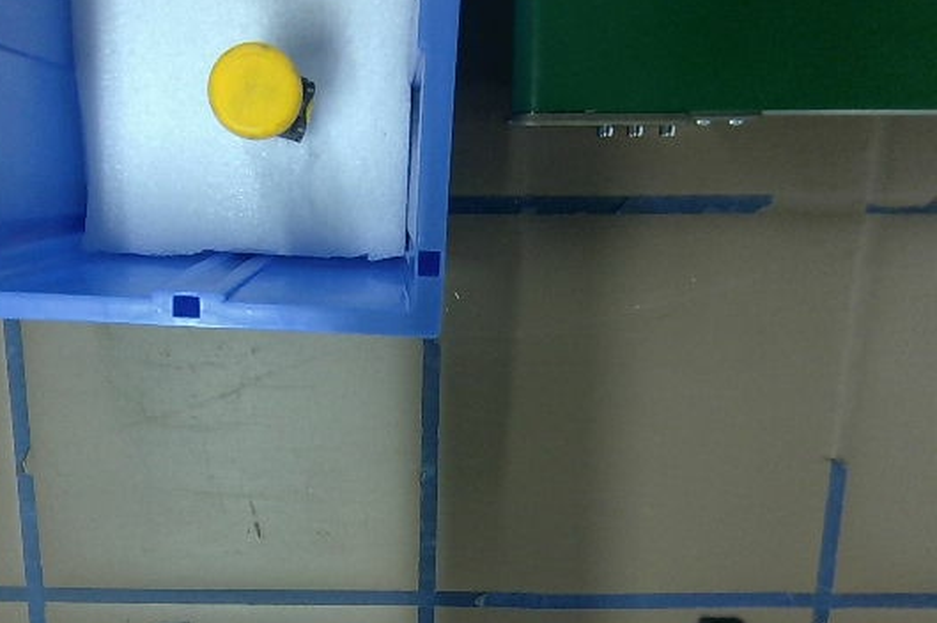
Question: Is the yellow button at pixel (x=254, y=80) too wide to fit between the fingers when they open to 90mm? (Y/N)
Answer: N

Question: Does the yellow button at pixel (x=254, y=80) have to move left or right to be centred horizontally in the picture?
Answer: Right

